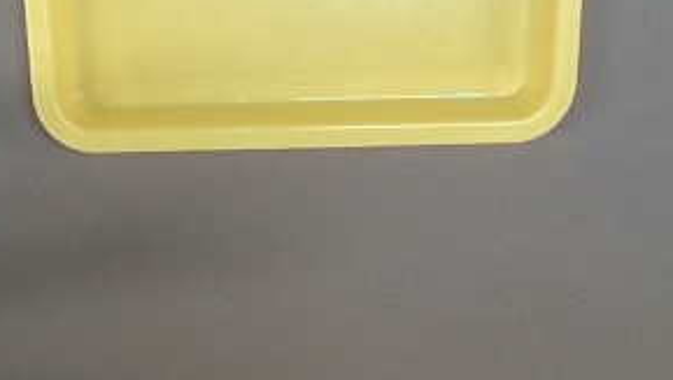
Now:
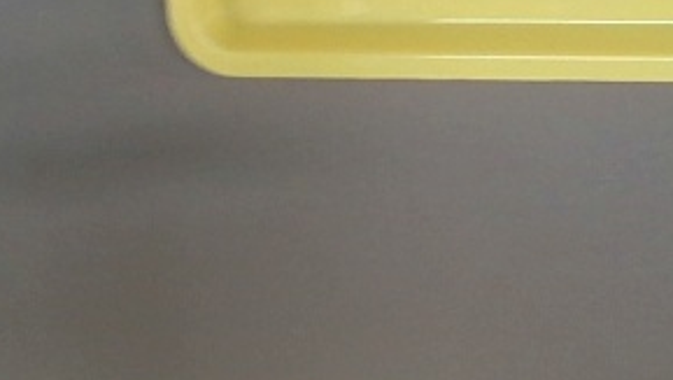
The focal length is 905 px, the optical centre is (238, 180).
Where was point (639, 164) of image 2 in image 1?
[449, 218]
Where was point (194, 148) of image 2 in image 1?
[61, 220]
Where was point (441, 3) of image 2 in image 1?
[271, 84]
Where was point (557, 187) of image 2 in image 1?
[383, 242]
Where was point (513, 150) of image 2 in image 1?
[342, 210]
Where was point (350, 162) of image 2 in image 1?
[202, 227]
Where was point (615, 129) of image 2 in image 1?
[427, 188]
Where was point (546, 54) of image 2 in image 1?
[359, 124]
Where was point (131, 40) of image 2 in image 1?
[1, 125]
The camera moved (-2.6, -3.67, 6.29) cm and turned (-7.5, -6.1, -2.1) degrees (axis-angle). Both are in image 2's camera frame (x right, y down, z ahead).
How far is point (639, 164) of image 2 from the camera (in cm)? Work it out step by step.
In image 1: (449, 218)
Lens distortion: small
Without the rotation = (449, 218) rotated by (7.5, 6.1, 2.1) degrees = (555, 108)
Shift in x = 555 - 639 = -84 px
Pixels from centre = 555 - 238 = 317 px
Depth = (focal length * move right - pixels from centre * move ahead) / shift = (905 * (-2.6) - 317 * 6.29) / (-84) = (-2353 - 1993.93) / (-84) = -4346.93 / (-84) = 51.7 cm
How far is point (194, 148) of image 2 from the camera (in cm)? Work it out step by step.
In image 1: (61, 220)
Lens distortion: small
Without the rotation = (61, 220) rotated by (7.5, 6.1, 2.1) degrees = (160, 97)
Shift in y = 97 - 148 = -51 px
Pixels from centre = 97 - 180 = -83 px
Depth = (focal length * move down - pixels from centre * move ahead) / shift = (905 * (-3.67) - (-83) * 6.29) / (-51) = (-3321.35 - (-522.07)) / (-51) = -2799.28 / (-51) = 54.9 cm
